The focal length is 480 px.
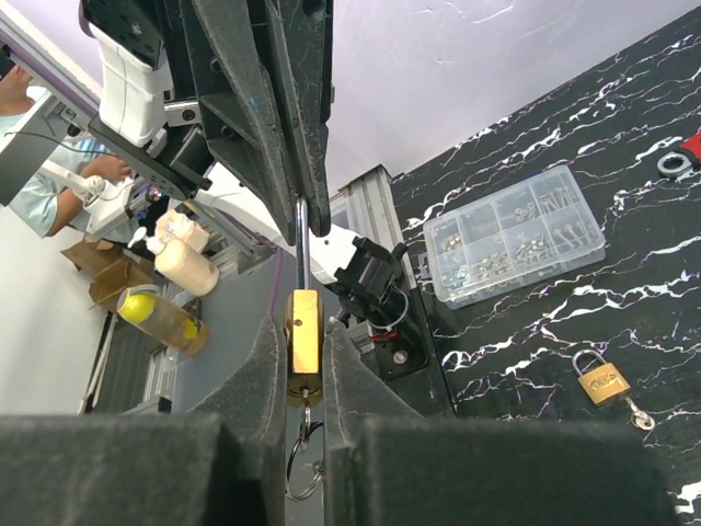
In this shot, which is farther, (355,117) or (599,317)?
(355,117)

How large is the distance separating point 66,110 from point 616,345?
0.983 meters

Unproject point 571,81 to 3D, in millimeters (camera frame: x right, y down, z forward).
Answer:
(339, -280, 759)

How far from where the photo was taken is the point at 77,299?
2.495 metres

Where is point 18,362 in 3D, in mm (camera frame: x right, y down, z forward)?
(-1534, 457, 2059)

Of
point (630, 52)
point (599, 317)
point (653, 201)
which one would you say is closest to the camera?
point (599, 317)

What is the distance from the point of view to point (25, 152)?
2.790 feet

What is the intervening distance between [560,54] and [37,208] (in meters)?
1.375

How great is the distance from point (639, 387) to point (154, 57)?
1.706 feet

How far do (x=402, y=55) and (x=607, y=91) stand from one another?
0.989 feet

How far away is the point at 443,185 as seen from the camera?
0.784m

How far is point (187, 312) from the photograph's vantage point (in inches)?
38.17

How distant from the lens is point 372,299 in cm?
58.4

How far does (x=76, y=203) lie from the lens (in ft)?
4.561

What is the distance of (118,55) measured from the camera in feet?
1.098

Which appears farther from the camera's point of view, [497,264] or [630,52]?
[630,52]

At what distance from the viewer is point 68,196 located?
53.85 inches
